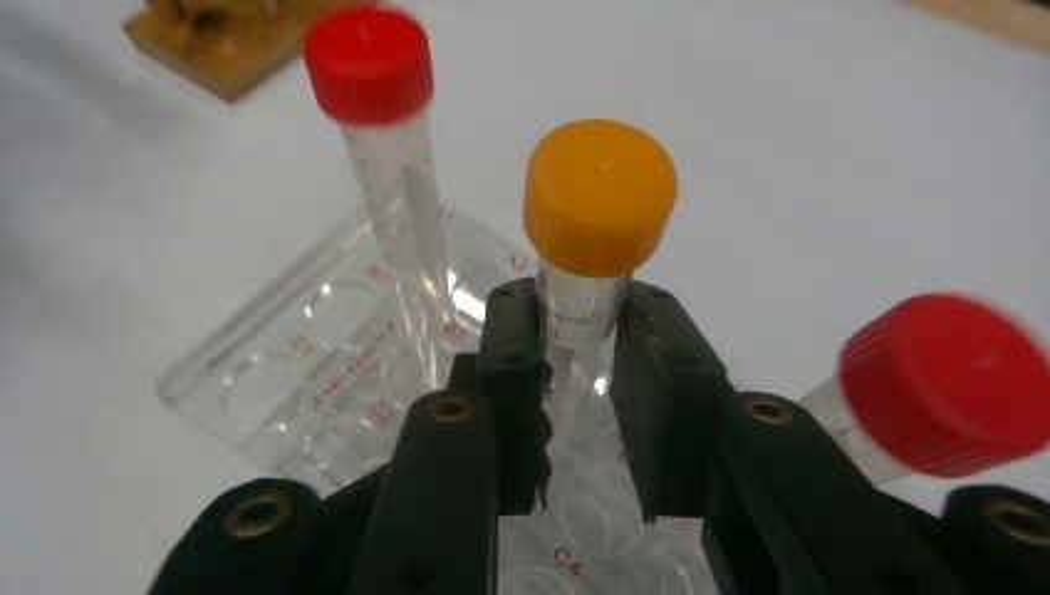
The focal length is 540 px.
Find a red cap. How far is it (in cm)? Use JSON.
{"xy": [942, 365], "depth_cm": 6.3}
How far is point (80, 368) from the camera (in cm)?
18.7
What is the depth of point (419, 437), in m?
0.066
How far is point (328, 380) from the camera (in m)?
0.119
